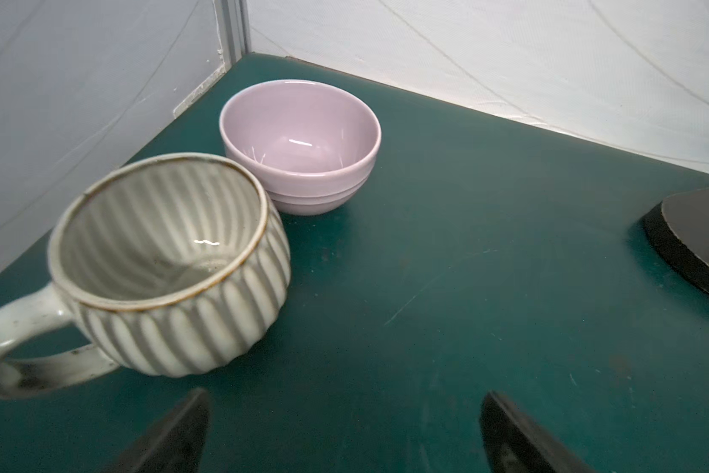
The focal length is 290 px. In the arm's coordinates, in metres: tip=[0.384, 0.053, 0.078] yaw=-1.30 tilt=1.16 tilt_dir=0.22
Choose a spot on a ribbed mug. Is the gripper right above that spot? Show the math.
Ribbed mug: pixel (172, 269)
Where the gripper would land: (331, 439)
Offset right in the picture ≈ -0.102 m
Offset up in the picture ≈ 0.079 m
Picture right, in the arm's axes = (cos(yaw), sin(yaw)) = (cos(-1.30), sin(-1.30)) = (0.267, -0.964)
Picture up, in the arm's axes = (-sin(yaw), cos(yaw)) = (0.964, 0.267)
Move = offset right × picture right + offset up × picture up = -0.102 × (0.267, -0.964) + 0.079 × (0.964, 0.267) = (0.049, 0.119) m
New position = tip + move = (0.384, 0.053) + (0.049, 0.119) = (0.433, 0.172) m
Length of the move = √(0.049² + 0.119²) = 0.129 m
Lined up (within 0.02 m)? 0.129 ≥ 0.02, so no
